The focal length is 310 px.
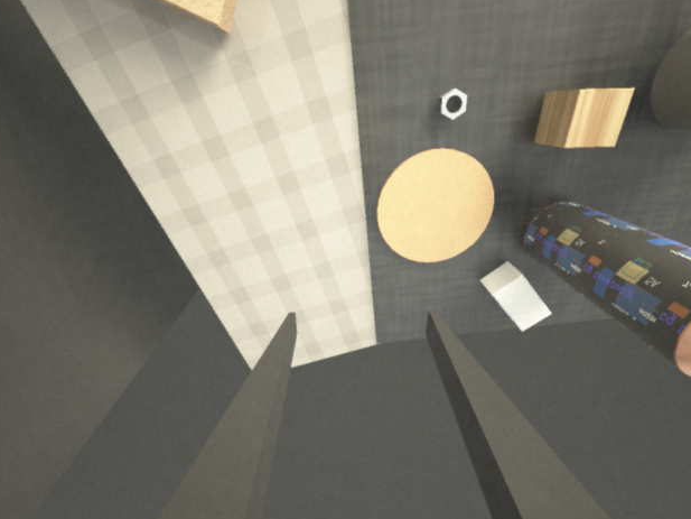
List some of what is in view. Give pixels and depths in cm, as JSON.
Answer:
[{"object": "coaster", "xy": [435, 205], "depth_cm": 24.1}, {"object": "block", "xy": [515, 296], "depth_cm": 25.5}, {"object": "nut", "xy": [459, 108], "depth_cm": 20.9}, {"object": "can", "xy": [625, 276], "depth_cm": 17.0}, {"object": "cube", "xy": [582, 118], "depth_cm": 19.0}]

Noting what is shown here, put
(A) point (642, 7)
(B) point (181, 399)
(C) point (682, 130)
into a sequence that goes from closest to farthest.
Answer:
1. (A) point (642, 7)
2. (C) point (682, 130)
3. (B) point (181, 399)

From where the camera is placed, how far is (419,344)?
1501mm

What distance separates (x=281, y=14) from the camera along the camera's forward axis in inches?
7.44

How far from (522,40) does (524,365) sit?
1.74 metres

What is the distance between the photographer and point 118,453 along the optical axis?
1.78 meters

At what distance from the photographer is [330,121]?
217 mm

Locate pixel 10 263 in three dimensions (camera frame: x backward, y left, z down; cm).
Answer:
(-31.2, 34.1, 0.4)

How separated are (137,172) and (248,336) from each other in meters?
0.17

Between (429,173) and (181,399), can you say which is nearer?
(429,173)

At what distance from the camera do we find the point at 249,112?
0.696 ft

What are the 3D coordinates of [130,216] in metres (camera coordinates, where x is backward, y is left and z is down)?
(-0.492, 0.344, -0.069)

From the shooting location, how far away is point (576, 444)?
1.89 meters

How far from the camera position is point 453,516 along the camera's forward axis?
7.244 ft

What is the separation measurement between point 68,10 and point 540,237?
34.4cm

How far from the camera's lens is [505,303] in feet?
0.84

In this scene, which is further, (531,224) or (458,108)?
(531,224)

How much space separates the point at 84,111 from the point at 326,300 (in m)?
0.49
